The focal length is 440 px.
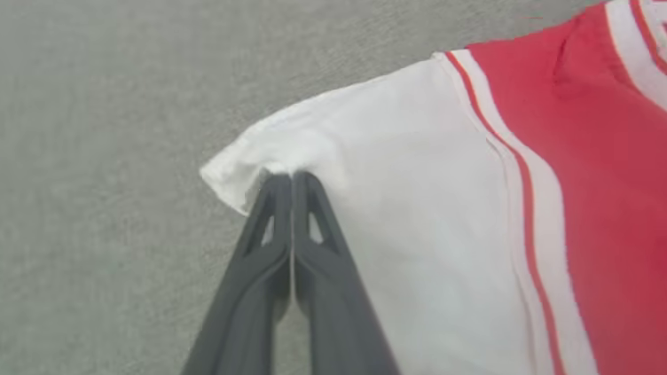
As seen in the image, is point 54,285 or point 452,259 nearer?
point 452,259

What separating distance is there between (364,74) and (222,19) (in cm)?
9.7

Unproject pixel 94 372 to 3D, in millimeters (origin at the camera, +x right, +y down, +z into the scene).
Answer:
(-104, 80, 188)

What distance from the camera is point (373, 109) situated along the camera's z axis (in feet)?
0.53

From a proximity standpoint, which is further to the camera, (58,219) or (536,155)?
(58,219)

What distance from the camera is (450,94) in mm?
181

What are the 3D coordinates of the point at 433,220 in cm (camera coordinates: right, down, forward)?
(3.4, 1.1, 15.1)

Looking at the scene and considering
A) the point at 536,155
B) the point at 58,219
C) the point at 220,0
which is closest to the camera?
the point at 536,155

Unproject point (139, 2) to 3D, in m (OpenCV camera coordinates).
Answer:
(-0.126, -0.121, 0.267)

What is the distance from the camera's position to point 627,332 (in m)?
0.15

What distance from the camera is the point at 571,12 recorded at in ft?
0.73

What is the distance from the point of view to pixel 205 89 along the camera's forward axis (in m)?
0.23

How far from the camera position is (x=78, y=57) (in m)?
0.26

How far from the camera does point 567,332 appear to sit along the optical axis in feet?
0.50

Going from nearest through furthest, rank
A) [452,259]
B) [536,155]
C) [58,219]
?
[452,259] < [536,155] < [58,219]

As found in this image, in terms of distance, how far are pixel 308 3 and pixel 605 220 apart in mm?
186

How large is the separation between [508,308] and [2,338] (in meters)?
0.22

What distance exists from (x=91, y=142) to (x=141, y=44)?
0.07 m

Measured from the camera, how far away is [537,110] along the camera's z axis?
18.5 centimetres

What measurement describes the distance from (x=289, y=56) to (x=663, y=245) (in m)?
0.18

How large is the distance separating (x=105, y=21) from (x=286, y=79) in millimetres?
137

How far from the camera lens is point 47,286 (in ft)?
0.67

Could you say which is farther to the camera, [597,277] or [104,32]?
[104,32]
